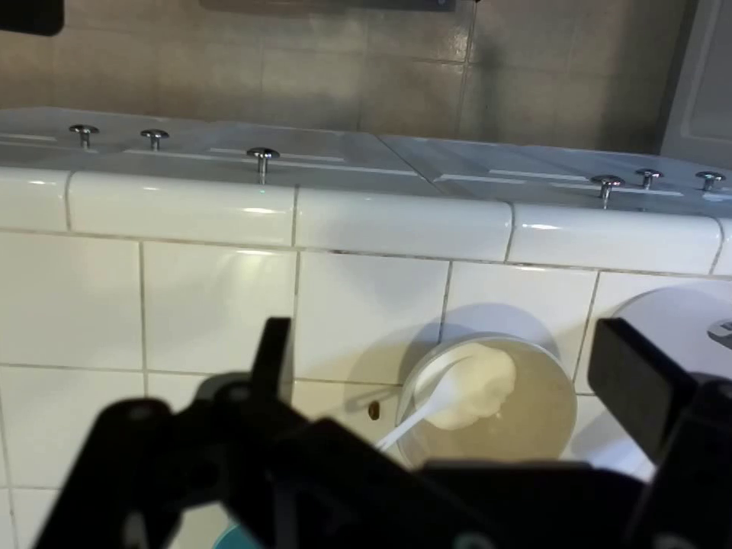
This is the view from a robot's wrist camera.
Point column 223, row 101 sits 1.22 m from the camera.
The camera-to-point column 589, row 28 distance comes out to 1.24 m.
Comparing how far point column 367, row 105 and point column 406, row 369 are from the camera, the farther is point column 367, row 105.
